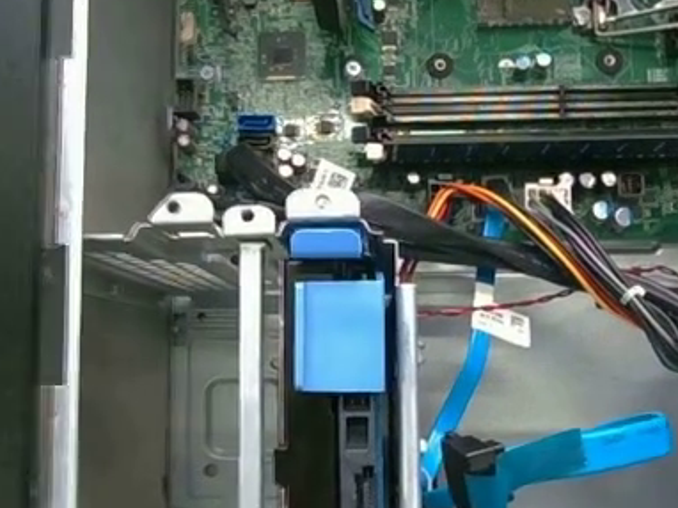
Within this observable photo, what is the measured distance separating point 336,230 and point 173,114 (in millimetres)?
172

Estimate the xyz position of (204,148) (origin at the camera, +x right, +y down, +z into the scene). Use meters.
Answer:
(-0.060, -0.047, 0.318)

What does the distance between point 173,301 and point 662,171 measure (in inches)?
8.82

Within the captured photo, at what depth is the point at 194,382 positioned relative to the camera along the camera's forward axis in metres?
0.318

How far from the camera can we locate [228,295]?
0.317 m

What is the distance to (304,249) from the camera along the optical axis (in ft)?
0.540

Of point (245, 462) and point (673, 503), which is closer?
point (245, 462)

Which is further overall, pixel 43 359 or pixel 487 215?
pixel 487 215

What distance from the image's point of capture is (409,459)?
0.558 feet

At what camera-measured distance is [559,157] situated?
0.296m

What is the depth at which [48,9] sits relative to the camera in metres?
0.166

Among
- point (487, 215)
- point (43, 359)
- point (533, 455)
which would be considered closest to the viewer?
point (43, 359)

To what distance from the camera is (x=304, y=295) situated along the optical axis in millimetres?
166

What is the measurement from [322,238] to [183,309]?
0.570 ft

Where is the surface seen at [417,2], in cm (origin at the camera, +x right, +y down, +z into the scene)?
(3.6, -11.3, 32.5)

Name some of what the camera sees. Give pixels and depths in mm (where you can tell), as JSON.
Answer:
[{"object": "blue data cable", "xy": [552, 455]}, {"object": "disk", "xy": [339, 329], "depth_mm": 165}]

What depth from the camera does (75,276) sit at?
0.526 feet

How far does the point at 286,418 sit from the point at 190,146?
17.7 centimetres
